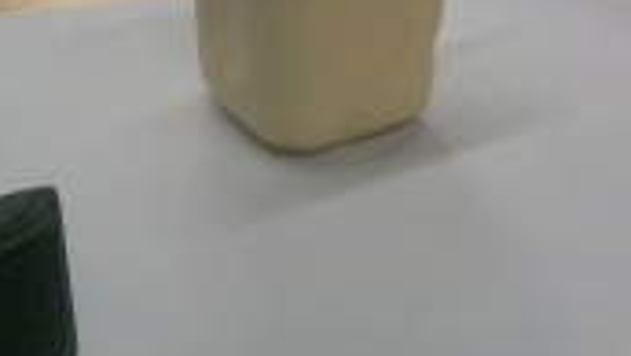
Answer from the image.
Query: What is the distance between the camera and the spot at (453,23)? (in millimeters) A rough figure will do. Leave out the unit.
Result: 432
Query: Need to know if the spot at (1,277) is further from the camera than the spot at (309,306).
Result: no
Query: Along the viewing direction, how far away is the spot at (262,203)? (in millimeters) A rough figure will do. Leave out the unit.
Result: 289
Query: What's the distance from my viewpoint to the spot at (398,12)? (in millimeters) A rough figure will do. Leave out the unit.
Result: 295
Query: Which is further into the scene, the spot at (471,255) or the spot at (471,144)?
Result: spot at (471,144)
